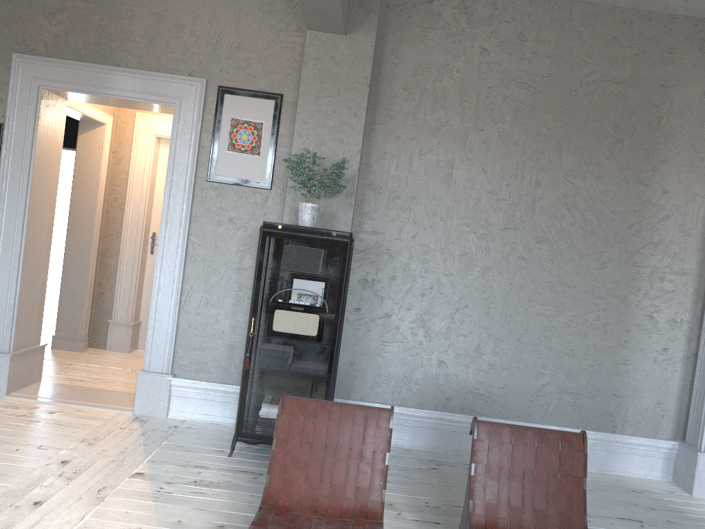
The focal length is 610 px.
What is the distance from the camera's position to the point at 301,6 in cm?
367

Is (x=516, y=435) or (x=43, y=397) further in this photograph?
(x=43, y=397)

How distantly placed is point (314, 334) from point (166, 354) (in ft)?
4.20

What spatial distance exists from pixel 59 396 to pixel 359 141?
2.85 m

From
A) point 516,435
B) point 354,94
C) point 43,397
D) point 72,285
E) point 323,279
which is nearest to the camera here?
point 516,435

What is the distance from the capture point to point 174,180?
14.1ft

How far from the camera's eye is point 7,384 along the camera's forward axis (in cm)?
430

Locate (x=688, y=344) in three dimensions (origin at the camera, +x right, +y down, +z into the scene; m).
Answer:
(2.23, 0.58, 4.39)

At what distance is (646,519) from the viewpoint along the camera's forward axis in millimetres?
3633

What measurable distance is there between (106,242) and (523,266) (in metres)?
4.16

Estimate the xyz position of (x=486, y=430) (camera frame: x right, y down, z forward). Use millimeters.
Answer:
(470, 726, 2664)

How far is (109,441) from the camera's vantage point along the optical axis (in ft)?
12.3

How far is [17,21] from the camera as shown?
168 inches

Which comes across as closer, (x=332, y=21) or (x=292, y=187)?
(x=332, y=21)

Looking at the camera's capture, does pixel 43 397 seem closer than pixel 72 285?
Yes

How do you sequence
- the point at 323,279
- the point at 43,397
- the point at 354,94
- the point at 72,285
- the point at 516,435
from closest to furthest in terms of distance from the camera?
the point at 516,435, the point at 323,279, the point at 354,94, the point at 43,397, the point at 72,285

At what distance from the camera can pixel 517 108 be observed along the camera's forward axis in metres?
4.32

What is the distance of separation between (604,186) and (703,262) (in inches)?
35.5

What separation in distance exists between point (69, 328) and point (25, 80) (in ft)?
8.41

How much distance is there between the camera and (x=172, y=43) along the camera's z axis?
427 centimetres

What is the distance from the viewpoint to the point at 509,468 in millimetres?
2621

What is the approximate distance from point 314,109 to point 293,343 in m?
1.57

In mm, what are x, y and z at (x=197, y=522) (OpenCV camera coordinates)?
(-859, 1219, 2883)
